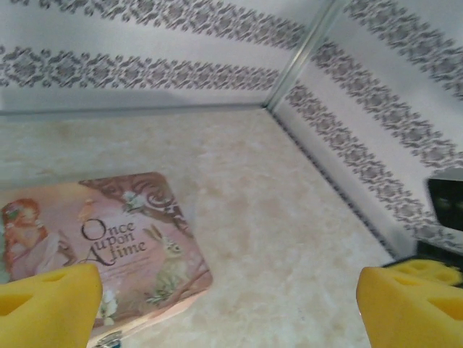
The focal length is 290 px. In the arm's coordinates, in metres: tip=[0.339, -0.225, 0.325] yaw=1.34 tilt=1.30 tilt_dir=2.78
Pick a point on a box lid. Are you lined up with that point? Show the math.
Box lid: pixel (109, 240)
Going straight down, the gripper lands: below the picture
Offset right in the picture ≈ -0.045 m
Offset up in the picture ≈ 0.137 m
Picture right, in the arm's axes = (cos(yaw), sin(yaw)) = (cos(1.34), sin(1.34)) = (0.229, 0.973)
Picture up, in the arm's axes = (-sin(yaw), cos(yaw)) = (-0.973, 0.229)
Move = offset right × picture right + offset up × picture up = -0.045 × (0.229, 0.973) + 0.137 × (-0.973, 0.229) = (-0.144, -0.012) m
New position = tip + move = (0.339, -0.225) + (-0.144, -0.012) = (0.195, -0.237) m
Distance to move = √((-0.144)² + (-0.012)²) = 0.144 m
Lined up (within 0.02 m)? 0.144 ≥ 0.02, so no
